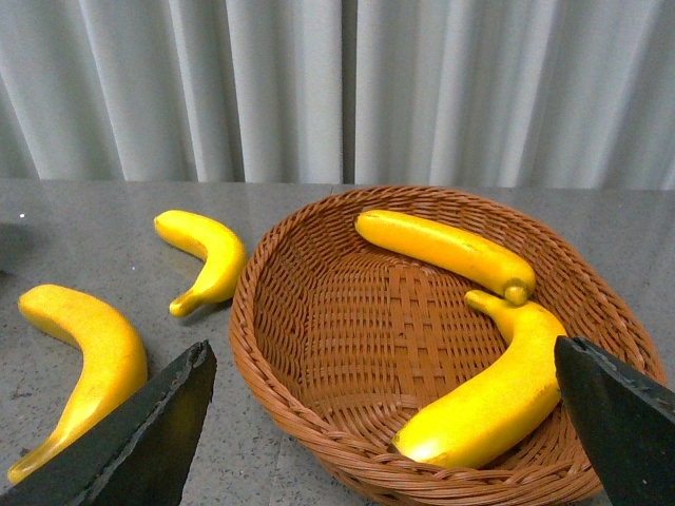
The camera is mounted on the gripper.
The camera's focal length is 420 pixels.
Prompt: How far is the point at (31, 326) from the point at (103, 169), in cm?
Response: about 40.5cm

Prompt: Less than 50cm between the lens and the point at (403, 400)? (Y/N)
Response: Y

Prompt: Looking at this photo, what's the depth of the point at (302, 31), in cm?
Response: about 55.6cm

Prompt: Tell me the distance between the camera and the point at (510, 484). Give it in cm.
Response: about 16.4cm

